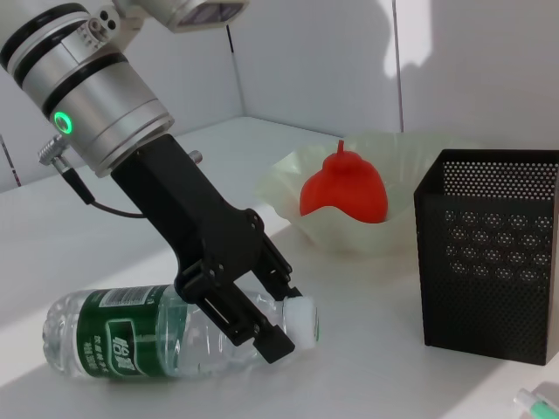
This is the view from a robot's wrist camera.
Would you say the translucent fruit plate near (x=288, y=180) is behind the spot at (x=500, y=396), depth-wise, from the camera's view? Yes or no?

Yes.

Compute the norm of the vector from the spot at (x=500, y=396) to the white cap near (x=303, y=319).

0.120 m.

Figure out whether the red-orange fruit near (x=343, y=187) or the white cap near (x=303, y=319) is nearer the camera.

The white cap.

Between the spot at (x=128, y=390) and the spot at (x=53, y=228), which is at greater depth?

The spot at (x=53, y=228).

